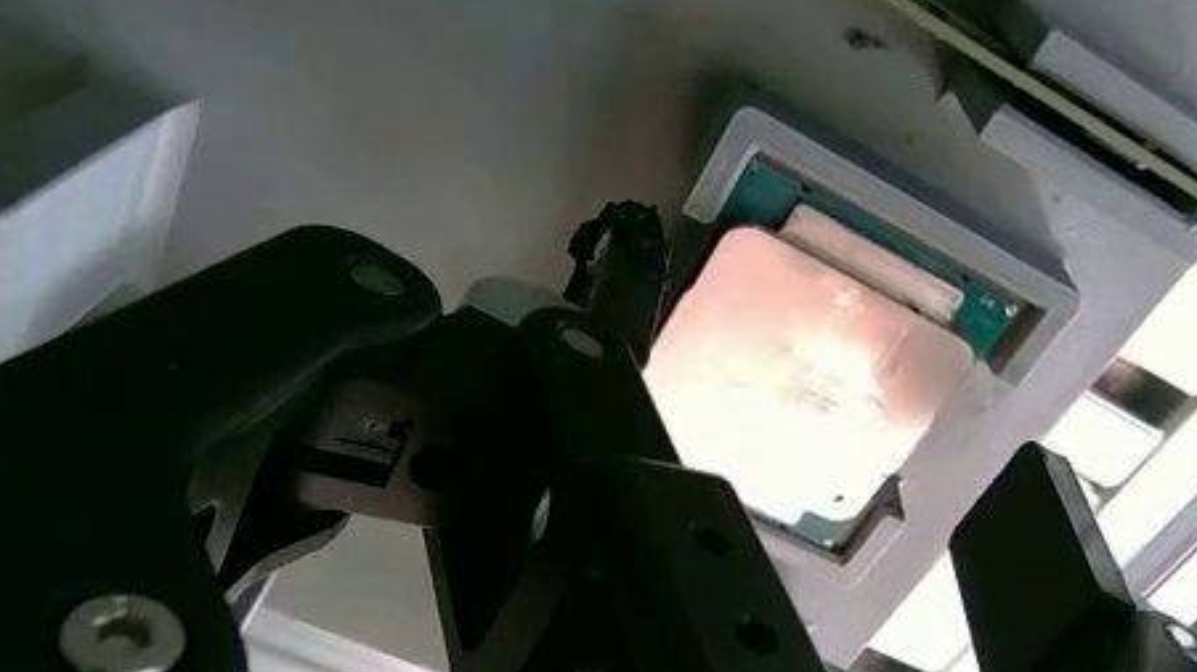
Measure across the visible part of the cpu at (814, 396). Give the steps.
Actual size ≈ 4.4 cm
Endpoints: (677, 303), (905, 458)
Apparent size = √((905 - 677)² + (458 - 303)²) = 276 px
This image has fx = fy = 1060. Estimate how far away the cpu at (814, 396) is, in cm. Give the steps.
Depth = focal length × actual size / apparent size = 1060 × 4.4 / 276 = 16.9 cm
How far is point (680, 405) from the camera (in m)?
0.16
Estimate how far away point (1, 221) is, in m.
0.12
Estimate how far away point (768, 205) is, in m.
0.15
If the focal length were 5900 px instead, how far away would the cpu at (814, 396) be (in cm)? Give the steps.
Depth = focal length × actual size / apparent size = 5900 × 4.4 / 276 = 94.1 cm
